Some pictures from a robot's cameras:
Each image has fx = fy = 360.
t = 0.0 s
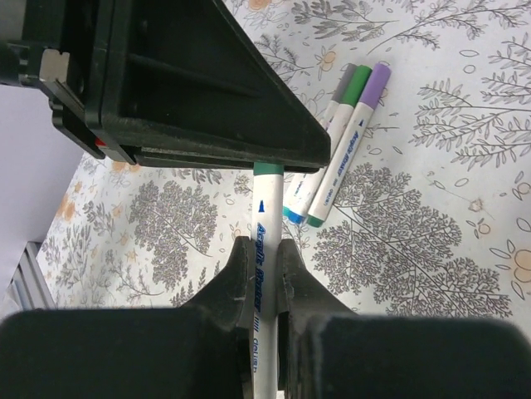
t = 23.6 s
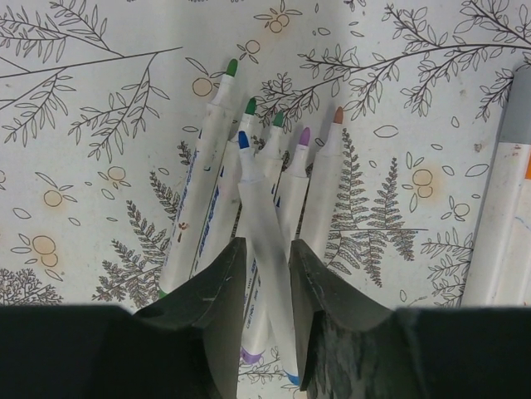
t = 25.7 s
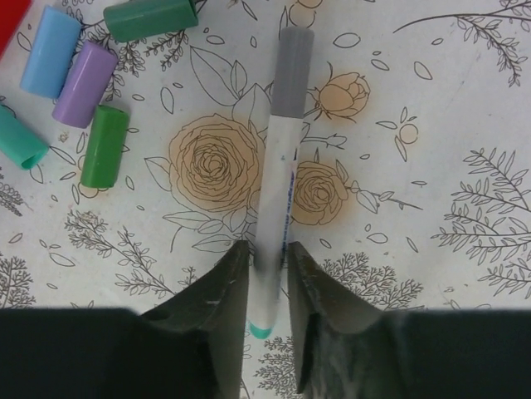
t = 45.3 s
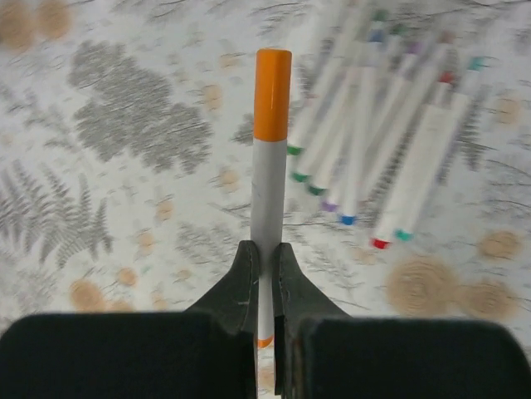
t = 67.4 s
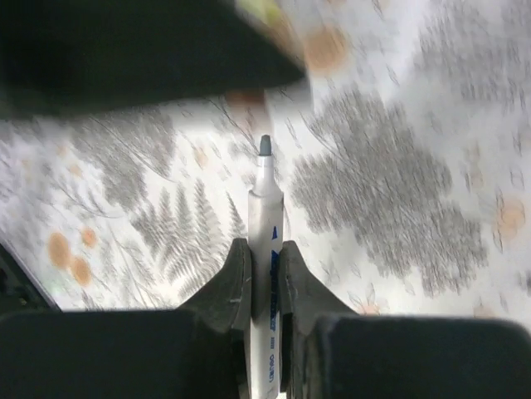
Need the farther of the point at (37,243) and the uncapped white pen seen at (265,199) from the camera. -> the point at (37,243)
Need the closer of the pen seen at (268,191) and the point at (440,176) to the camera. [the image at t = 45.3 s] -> the pen seen at (268,191)
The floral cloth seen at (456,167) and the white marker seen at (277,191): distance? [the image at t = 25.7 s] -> 0.07 m
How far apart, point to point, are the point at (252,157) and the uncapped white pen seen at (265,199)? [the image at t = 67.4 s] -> 0.12 m
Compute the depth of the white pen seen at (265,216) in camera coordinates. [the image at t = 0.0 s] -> 0.14 m
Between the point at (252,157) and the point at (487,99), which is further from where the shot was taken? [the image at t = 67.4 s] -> the point at (252,157)
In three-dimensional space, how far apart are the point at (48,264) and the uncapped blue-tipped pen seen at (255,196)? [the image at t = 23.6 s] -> 0.12 m
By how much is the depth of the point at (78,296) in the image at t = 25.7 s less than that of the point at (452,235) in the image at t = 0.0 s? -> 0.04 m
